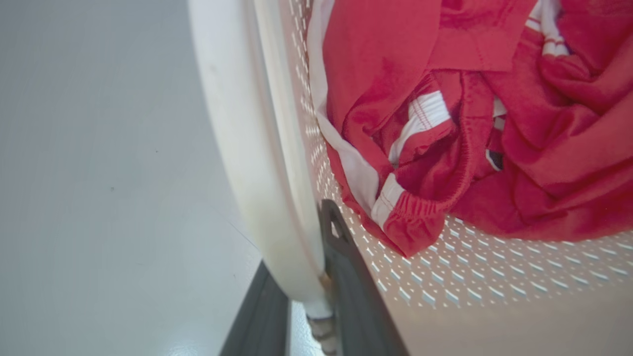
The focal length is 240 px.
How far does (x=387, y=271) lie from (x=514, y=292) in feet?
0.211

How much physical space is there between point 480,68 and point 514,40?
0.091 feet

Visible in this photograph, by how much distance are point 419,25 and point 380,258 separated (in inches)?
4.95

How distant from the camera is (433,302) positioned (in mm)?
122

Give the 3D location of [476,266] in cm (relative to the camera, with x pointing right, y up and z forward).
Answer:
(9.3, -4.5, 14.1)

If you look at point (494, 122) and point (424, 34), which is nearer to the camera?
point (424, 34)

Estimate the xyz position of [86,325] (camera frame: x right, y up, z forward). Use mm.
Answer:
(-186, -110, 188)

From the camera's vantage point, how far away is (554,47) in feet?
0.453

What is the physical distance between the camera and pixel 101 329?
18.9 cm

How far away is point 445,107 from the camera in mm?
135

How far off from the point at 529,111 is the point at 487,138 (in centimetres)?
2.6

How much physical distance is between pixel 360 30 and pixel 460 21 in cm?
5.6

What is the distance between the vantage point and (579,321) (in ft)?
0.343

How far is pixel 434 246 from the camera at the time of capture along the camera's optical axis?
0.158m

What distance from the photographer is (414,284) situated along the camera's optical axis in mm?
132

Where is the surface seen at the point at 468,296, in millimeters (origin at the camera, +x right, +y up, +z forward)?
(78, -55, 124)

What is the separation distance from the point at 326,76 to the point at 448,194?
95 millimetres

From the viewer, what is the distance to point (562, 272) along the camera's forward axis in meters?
0.128

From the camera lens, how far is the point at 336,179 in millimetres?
160
